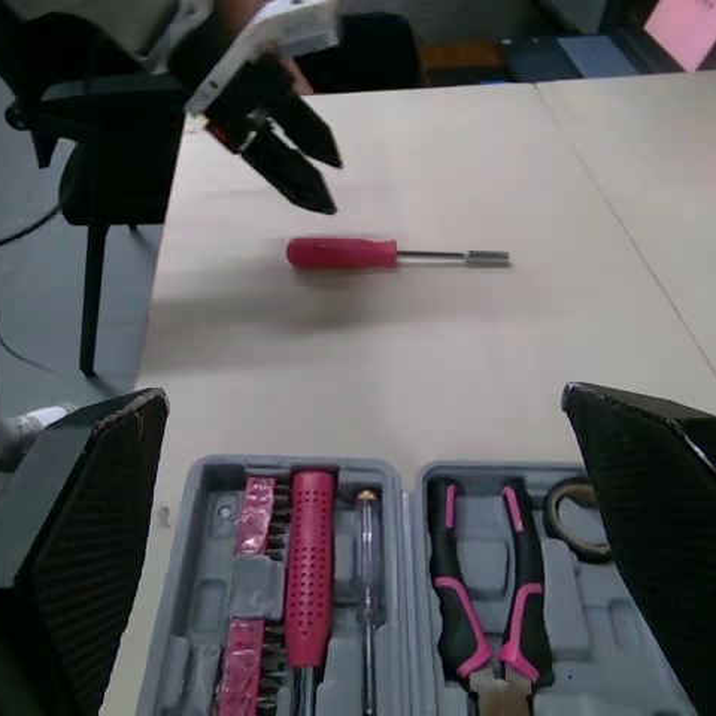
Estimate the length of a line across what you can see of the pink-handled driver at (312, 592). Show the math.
True span ~ 2.2 cm
Edge pixels: (287, 592), (332, 593)
Span in the image = sqrt((332 - 287)**2 + (593 - 592)**2) = 45 px
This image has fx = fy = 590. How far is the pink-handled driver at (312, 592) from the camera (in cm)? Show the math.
Depth = focal length * true span / span in the image = 590 * 2.2 / 45 = 28.8 cm
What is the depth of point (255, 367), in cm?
40.6
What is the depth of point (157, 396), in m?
0.100
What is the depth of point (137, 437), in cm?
8.6
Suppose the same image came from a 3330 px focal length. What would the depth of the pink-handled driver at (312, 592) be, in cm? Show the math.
Depth = focal length * true span / span in the image = 3330 * 2.2 / 45 = 162.8 cm
